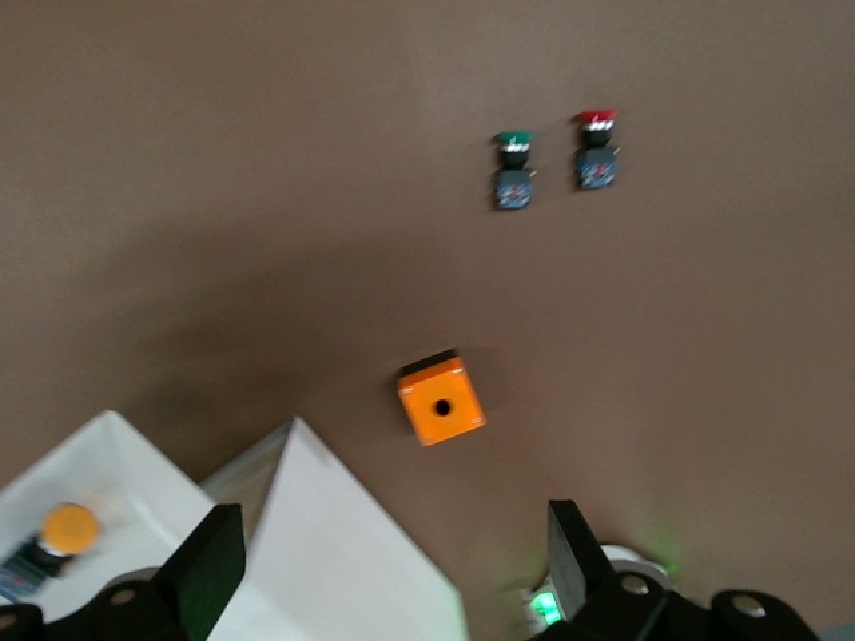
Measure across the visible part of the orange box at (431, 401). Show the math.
Actual size ≈ 7.7 cm
Edges: (407, 411), (471, 385)
Size in pixels = √((471 - 407)² + (411 - 385)²) = 69 px
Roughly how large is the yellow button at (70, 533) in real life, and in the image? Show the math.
Actual size ≈ 3.8 cm
Edges: (70, 504), (70, 554)
Size in pixels = 554 - 504 = 50 px
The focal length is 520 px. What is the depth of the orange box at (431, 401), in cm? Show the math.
Depth = focal length × actual size / size in pixels = 520 × 7.7 / 69 = 58.0 cm
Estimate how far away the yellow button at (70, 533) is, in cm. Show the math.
Depth = focal length × actual size / size in pixels = 520 × 3.8 / 50 = 39.5 cm
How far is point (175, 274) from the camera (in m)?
0.577
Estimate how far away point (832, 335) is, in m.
0.646
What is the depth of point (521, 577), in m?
0.735
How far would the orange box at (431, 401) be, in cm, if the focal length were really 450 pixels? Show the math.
Depth = focal length × actual size / size in pixels = 450 × 7.7 / 69 = 50.2 cm
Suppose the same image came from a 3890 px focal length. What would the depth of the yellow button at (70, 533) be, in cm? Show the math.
Depth = focal length × actual size / size in pixels = 3890 × 3.8 / 50 = 295.6 cm
